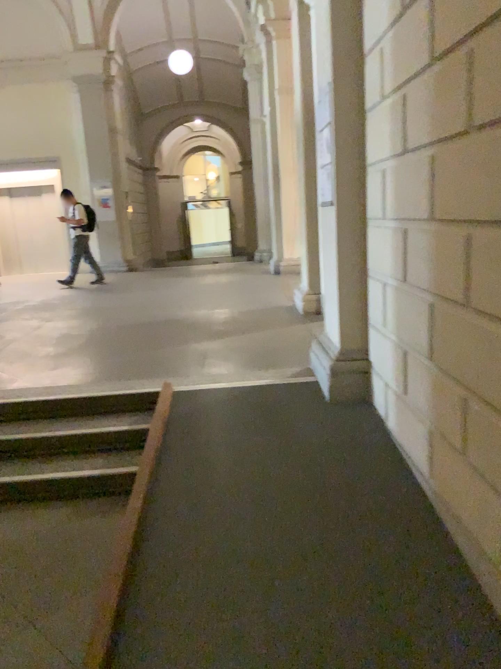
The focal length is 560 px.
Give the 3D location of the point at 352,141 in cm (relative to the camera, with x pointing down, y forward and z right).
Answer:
(-106, 318, 59)

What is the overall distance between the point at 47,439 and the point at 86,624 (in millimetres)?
1561

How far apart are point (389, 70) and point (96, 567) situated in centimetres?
262

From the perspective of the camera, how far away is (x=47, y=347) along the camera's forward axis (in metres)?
4.91

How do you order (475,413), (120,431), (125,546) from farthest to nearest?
(120,431) → (125,546) → (475,413)

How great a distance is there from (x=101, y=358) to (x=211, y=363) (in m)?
0.95

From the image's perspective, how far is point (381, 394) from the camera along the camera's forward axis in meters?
3.12

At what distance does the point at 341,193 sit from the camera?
10.7 feet

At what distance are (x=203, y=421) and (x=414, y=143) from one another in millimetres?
1898

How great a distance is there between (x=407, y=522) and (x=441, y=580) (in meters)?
0.32

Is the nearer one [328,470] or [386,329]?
[328,470]

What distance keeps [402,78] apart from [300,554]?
1.98 metres

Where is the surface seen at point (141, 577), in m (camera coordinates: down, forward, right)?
(0.93, 2.06, -0.40)

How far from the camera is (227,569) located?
2070mm

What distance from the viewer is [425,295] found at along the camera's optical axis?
7.40 ft

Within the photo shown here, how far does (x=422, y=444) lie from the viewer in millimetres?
2434

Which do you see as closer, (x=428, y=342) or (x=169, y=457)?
(x=428, y=342)

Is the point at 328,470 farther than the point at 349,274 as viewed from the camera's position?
No

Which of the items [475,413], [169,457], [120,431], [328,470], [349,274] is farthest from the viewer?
[120,431]

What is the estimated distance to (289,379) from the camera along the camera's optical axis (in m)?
3.83

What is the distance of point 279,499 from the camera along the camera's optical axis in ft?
8.14

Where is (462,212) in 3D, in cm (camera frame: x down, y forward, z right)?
(-38, 184, 70)

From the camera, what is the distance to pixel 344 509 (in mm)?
2365
